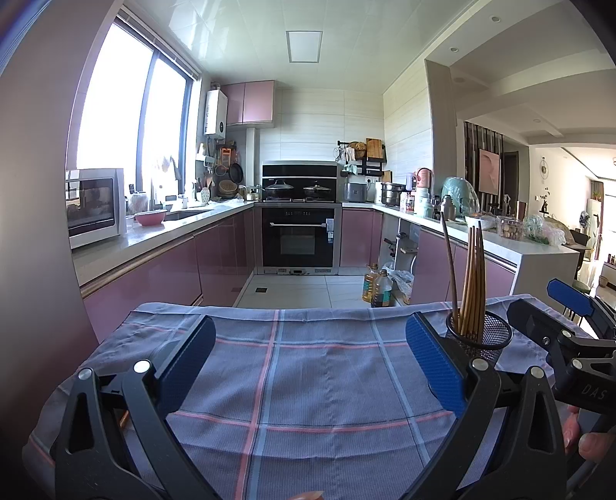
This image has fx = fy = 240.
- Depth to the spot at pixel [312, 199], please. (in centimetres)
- 254.2 centimetres
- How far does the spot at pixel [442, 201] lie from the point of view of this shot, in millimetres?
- 1314 millimetres
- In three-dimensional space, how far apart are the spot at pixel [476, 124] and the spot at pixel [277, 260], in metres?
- 3.702 metres
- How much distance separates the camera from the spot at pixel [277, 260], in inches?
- 100.6 inches
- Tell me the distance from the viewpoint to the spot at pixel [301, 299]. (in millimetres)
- 2069 millimetres
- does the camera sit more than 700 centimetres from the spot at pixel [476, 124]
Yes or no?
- No
